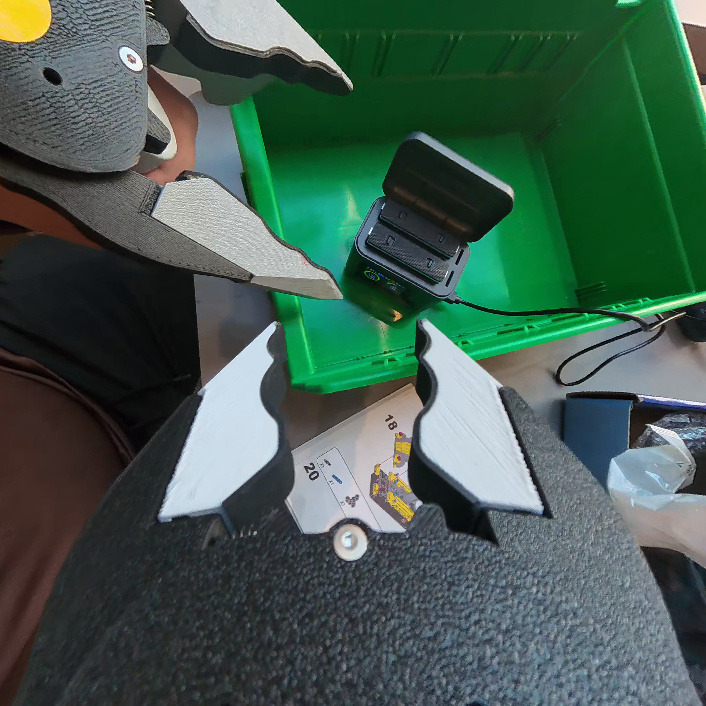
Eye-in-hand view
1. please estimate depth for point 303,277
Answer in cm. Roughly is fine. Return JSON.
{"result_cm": 15}
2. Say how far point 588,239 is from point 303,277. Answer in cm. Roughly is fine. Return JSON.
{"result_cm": 27}
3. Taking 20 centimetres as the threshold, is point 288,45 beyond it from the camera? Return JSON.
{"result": false}
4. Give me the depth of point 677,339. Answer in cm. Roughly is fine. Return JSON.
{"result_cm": 30}
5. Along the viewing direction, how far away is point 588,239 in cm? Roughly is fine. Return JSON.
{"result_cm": 27}
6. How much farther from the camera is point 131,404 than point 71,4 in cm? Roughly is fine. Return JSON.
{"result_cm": 22}
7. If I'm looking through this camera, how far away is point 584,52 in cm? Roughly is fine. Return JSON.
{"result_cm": 23}
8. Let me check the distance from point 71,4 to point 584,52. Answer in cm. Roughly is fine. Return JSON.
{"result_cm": 32}
